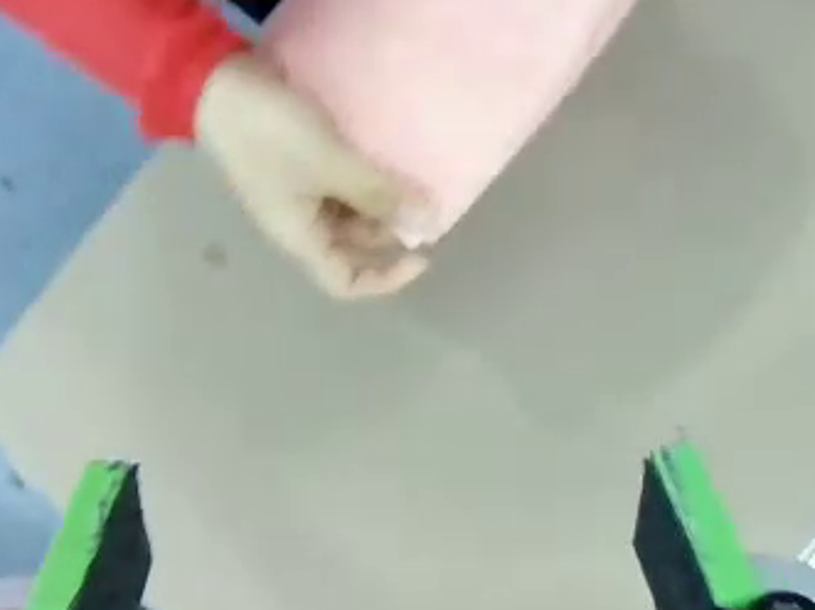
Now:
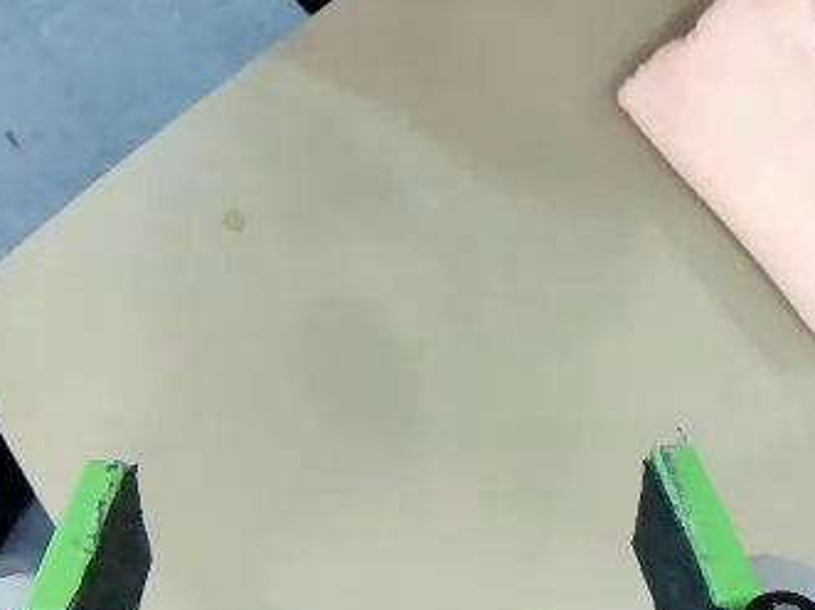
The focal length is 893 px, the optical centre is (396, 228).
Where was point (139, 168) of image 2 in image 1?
[114, 220]
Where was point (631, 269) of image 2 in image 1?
[598, 223]
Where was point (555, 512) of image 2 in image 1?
[568, 470]
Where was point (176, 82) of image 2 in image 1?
hidden
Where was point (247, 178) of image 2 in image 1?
[216, 209]
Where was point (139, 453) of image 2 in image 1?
[173, 487]
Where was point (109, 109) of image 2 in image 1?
[95, 133]
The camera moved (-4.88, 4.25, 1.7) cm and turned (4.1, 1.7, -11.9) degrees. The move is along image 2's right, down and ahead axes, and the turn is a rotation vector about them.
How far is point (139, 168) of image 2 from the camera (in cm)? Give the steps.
Match in image 1: (114, 220)
Lens distortion: too large to triangulate
Depth by eye ~ 70.3 cm
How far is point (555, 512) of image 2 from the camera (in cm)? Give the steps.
Match in image 1: (568, 470)
Lens distortion: too large to triangulate
Depth by eye ~ 60.4 cm
